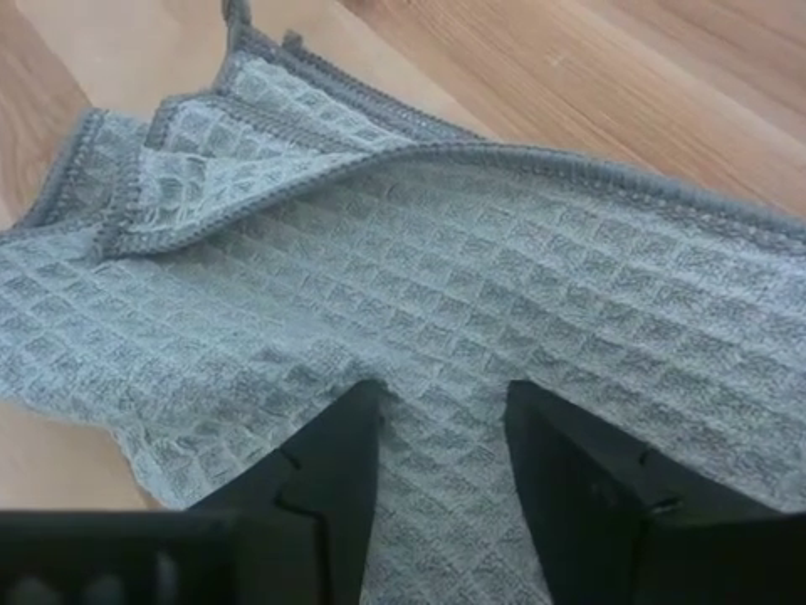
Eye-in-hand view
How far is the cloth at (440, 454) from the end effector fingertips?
0.5 in.
